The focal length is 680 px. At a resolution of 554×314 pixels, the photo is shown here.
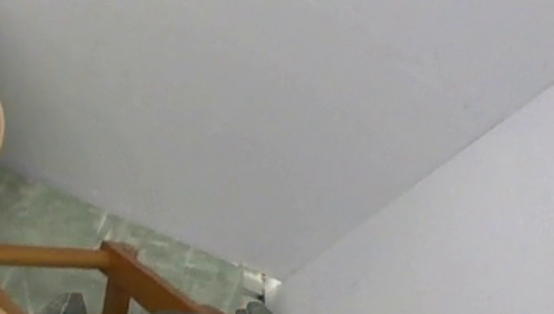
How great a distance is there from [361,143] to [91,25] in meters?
0.248

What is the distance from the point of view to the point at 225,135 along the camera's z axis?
0.597 m

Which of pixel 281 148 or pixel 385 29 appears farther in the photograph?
pixel 281 148

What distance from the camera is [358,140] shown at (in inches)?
23.86

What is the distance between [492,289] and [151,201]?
316 mm

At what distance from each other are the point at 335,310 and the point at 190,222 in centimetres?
16.6

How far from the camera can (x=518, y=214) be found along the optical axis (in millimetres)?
539

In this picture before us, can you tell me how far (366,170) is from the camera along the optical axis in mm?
632

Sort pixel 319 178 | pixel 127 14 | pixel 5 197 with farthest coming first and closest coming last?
pixel 319 178
pixel 5 197
pixel 127 14

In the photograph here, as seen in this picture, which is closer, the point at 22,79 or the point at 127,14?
the point at 127,14

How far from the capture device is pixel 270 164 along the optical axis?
0.622 m

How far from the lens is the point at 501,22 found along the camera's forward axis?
526mm

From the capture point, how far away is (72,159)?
608mm

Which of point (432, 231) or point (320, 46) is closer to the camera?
point (320, 46)

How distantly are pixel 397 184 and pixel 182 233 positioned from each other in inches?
8.54

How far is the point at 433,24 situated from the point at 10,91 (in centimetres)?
33.7

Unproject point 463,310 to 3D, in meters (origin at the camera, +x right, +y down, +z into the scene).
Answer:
(0.143, 0.119, 0.539)

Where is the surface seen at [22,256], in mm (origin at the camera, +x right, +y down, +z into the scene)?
(-149, 58, 381)

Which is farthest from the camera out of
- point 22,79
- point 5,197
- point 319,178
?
point 319,178

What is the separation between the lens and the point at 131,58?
21.06 inches

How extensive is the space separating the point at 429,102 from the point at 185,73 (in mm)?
198

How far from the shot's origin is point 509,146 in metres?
0.577

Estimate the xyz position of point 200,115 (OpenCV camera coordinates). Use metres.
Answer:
(-0.066, -0.034, 0.578)
